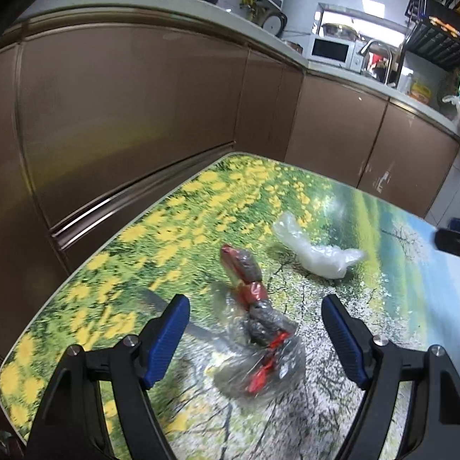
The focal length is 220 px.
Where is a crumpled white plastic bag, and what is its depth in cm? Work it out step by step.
Position in the image: (317, 253)
Edge pixels: (272, 227), (347, 267)
Span in pixels = √((347 − 272)² + (267 − 227)²) = 85 px
Actual span ≈ 8.9 cm
Depth = focal length × actual span ÷ span in pixels = 220 × 8.9 ÷ 85 = 23.0 cm
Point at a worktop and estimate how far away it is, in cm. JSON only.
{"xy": [195, 212], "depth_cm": 27.4}
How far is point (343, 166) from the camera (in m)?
1.059
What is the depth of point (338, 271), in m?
0.210
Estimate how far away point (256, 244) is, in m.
0.247
